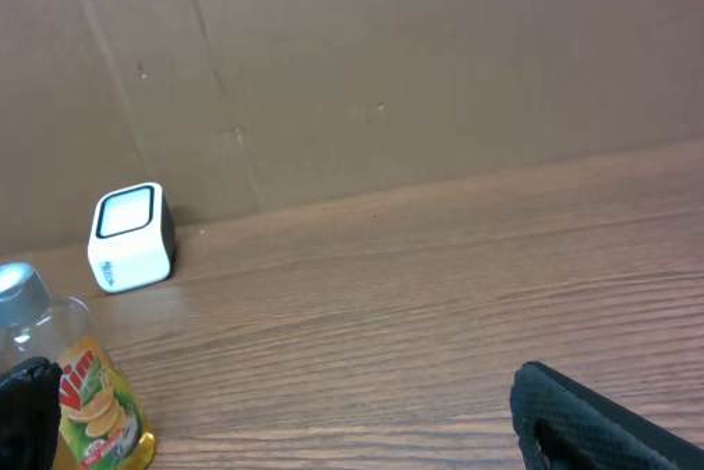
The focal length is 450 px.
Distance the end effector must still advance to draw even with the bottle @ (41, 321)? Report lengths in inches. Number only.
5

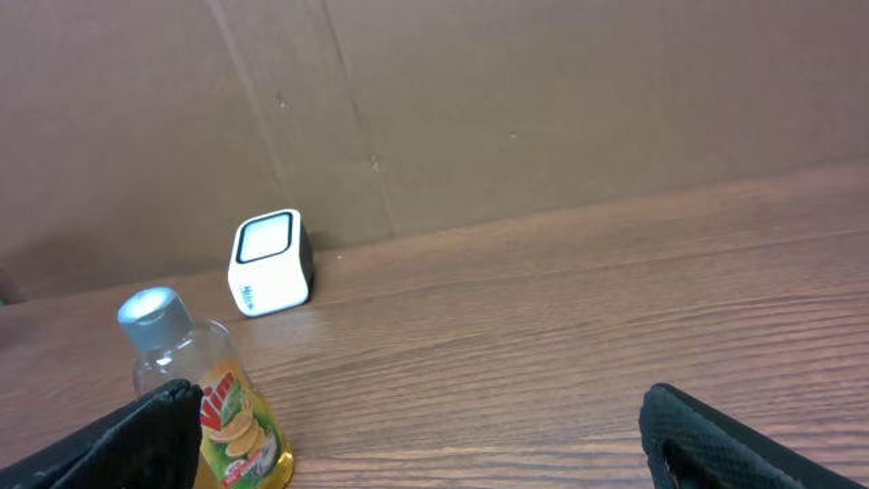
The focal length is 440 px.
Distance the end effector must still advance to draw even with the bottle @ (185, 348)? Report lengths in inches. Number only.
5

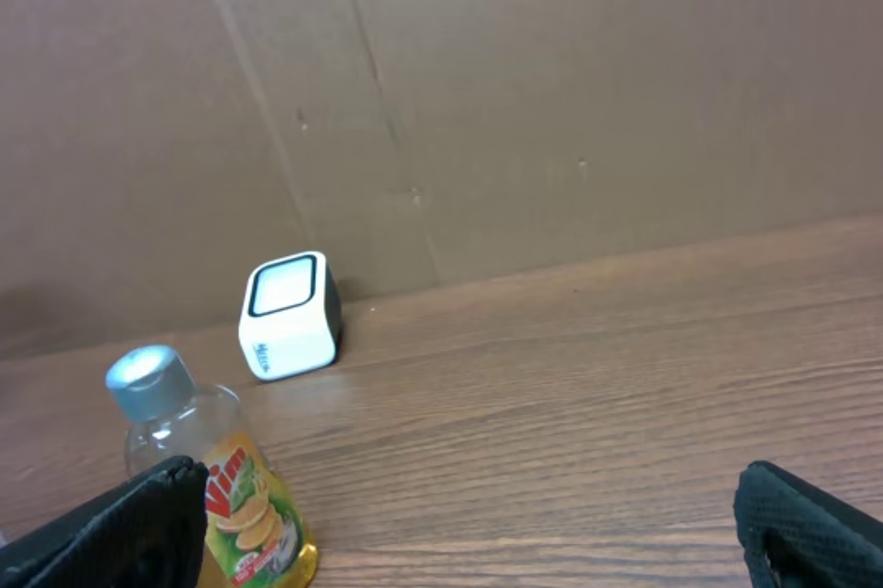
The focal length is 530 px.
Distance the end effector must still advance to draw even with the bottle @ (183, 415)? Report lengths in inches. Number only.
5

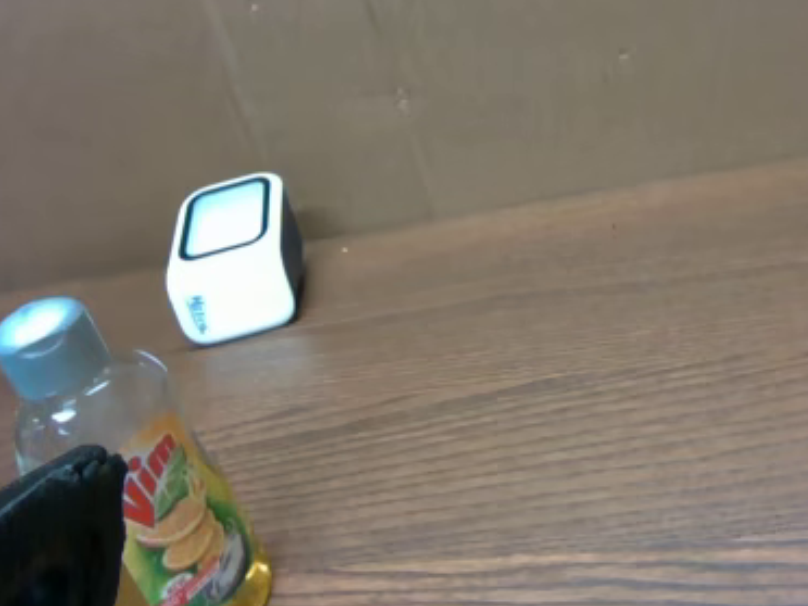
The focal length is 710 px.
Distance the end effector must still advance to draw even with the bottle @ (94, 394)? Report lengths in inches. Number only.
5

